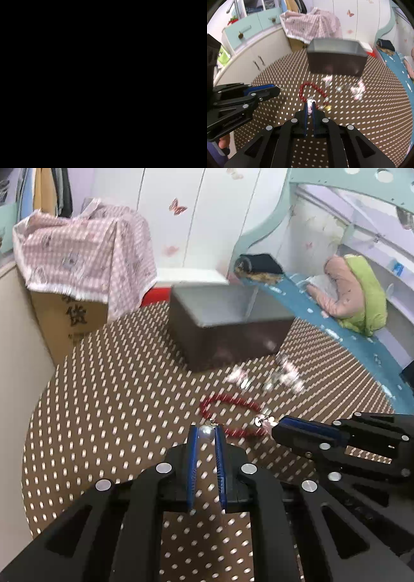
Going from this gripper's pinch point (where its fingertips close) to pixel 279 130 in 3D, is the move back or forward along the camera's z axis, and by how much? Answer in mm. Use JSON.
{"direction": "back", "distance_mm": 62}

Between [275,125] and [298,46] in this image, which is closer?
[275,125]

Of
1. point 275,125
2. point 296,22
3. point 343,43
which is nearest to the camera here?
point 275,125

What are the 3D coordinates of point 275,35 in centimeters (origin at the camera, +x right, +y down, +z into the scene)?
(-35.5, -53.8, 67.4)

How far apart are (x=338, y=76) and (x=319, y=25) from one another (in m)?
0.64

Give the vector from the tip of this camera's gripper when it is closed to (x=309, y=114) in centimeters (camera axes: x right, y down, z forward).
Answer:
(0.0, 1.9, 1.9)

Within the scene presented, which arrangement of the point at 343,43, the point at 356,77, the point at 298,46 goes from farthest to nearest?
the point at 298,46 > the point at 343,43 > the point at 356,77

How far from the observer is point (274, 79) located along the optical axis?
227mm

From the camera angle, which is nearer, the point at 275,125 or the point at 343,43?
the point at 275,125

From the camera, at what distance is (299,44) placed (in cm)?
86.6

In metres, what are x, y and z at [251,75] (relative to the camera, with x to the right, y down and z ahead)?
(-0.508, -0.090, 0.577)

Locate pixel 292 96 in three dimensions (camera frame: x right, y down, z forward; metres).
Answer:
(-0.039, 0.024, 0.180)

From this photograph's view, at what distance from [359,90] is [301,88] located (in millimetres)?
135

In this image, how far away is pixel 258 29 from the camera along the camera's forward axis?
53.7 cm

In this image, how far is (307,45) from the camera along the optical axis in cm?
84.1

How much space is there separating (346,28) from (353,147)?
1549 mm

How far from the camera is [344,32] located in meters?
1.08

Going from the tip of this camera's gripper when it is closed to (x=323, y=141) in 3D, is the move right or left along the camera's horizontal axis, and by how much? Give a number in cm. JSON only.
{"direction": "right", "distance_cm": 2.3}

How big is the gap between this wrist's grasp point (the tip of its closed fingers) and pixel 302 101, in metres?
0.04

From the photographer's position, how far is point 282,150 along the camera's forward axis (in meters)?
0.04

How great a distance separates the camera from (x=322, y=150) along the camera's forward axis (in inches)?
4.00

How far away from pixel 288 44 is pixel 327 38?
0.85 metres

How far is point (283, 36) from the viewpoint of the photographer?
77.8 cm

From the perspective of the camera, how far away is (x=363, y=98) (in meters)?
0.15

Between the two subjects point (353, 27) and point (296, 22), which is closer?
point (296, 22)

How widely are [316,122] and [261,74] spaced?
0.27 m

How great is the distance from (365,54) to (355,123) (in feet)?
0.47
